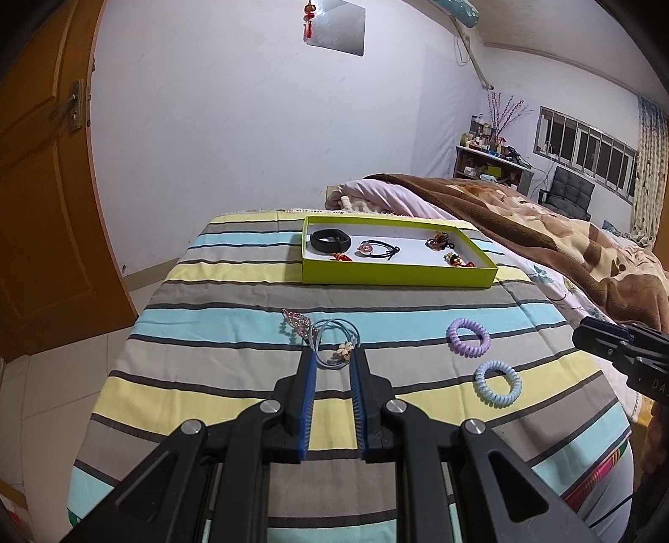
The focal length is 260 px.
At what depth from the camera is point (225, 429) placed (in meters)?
0.065

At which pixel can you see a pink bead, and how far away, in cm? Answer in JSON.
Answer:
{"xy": [366, 248], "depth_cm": 38.0}

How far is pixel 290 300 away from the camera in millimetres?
287

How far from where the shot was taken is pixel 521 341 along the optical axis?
0.248 metres

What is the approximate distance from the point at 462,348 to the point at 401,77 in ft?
6.173

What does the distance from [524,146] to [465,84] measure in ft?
2.733

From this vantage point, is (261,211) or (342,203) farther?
(342,203)

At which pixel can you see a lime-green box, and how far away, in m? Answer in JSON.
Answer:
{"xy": [395, 275], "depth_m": 0.314}

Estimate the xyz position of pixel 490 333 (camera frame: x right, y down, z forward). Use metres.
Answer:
(0.183, 0.070, 0.260)

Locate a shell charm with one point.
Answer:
(345, 351)

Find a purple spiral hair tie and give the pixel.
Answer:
(468,335)

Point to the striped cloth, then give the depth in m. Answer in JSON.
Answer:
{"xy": [234, 294], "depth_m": 0.284}

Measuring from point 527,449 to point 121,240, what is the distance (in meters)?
1.480

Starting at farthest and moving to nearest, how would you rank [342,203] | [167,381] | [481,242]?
[342,203] > [481,242] > [167,381]

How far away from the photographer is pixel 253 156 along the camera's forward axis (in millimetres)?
1181

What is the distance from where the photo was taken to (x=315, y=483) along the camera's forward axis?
0.126 meters

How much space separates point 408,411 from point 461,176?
264.5 centimetres

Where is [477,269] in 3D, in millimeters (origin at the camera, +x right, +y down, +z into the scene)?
(195, -5, 318)

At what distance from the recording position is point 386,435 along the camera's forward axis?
0.066 metres

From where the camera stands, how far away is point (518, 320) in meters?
0.281

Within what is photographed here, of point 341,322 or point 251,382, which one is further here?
point 341,322

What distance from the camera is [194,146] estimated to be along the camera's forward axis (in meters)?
0.976

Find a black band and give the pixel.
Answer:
[329, 240]
